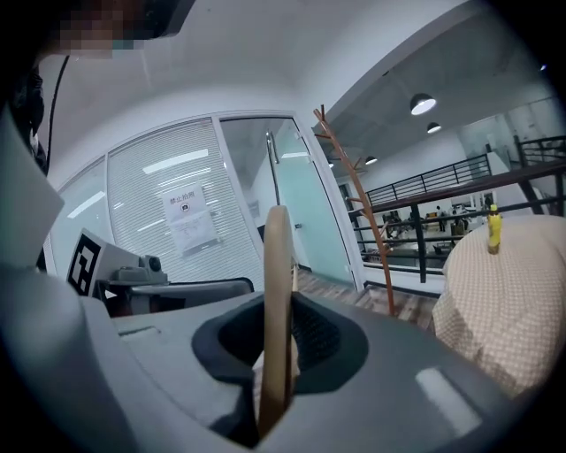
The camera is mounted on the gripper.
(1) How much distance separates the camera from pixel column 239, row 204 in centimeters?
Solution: around 107.4 centimetres
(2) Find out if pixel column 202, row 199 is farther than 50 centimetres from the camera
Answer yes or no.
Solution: yes
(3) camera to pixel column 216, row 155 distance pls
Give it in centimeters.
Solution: around 102.4 centimetres
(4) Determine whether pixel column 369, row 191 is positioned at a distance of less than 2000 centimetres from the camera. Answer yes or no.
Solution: yes
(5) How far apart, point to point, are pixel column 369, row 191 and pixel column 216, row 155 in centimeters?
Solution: around 802.6 centimetres
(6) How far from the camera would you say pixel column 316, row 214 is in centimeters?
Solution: around 179.0 centimetres
